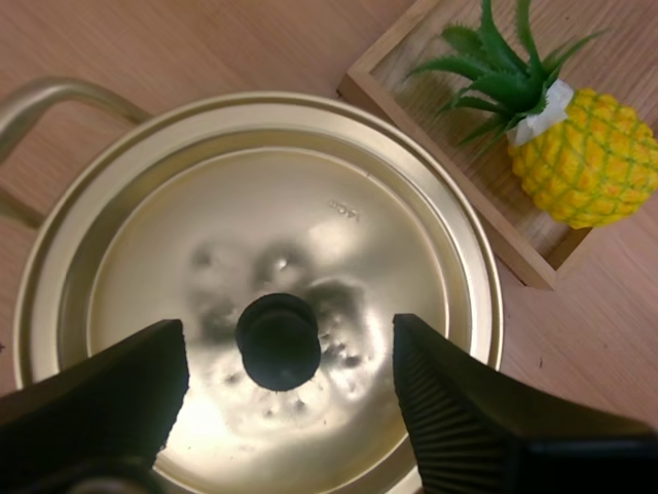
- In this image, is the single black knob at pixel (x=279, y=341) narrower than 1.2 cm? Reply YES or NO.
- NO
